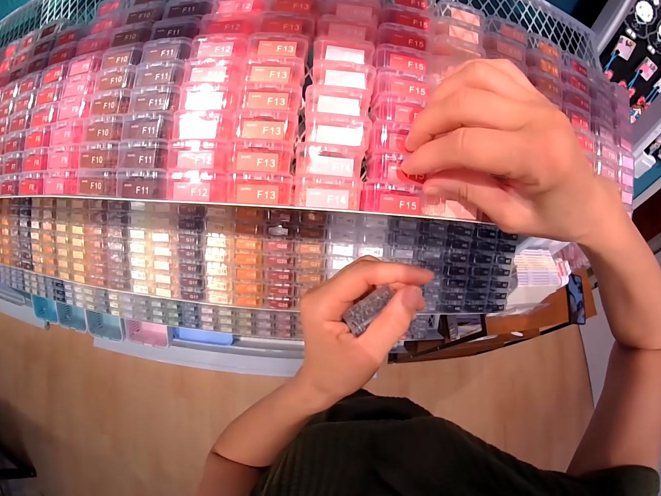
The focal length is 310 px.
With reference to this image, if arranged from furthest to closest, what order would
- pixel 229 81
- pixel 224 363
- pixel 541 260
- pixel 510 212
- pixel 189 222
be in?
1. pixel 224 363
2. pixel 541 260
3. pixel 189 222
4. pixel 229 81
5. pixel 510 212

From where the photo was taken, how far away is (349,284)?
0.21 meters

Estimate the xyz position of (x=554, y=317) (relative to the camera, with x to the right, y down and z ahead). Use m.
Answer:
(0.638, 0.210, 0.701)

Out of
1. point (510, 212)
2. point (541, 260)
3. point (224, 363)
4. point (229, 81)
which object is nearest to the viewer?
point (510, 212)

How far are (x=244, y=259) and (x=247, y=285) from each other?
0.04 m

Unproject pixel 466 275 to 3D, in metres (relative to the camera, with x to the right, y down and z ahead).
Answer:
(0.208, 0.043, 0.441)

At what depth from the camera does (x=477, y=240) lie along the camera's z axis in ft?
1.43

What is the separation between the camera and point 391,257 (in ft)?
1.43

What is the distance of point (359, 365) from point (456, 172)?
0.14 meters

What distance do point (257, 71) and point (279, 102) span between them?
29 millimetres

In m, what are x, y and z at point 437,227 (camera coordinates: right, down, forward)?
(0.154, -0.029, 0.427)

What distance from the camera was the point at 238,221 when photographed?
0.41 metres

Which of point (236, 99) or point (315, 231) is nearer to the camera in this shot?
point (236, 99)

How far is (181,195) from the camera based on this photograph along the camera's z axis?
181 millimetres

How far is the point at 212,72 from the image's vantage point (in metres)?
0.17

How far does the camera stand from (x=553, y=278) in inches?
21.99

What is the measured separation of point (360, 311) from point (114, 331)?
933 millimetres

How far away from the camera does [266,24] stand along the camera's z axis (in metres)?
0.17

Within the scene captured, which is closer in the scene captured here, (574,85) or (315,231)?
(574,85)

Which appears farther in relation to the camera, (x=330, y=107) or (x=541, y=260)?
(x=541, y=260)

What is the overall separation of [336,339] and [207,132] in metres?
0.16

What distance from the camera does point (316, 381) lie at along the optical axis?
0.23 m

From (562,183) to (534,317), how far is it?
0.74m
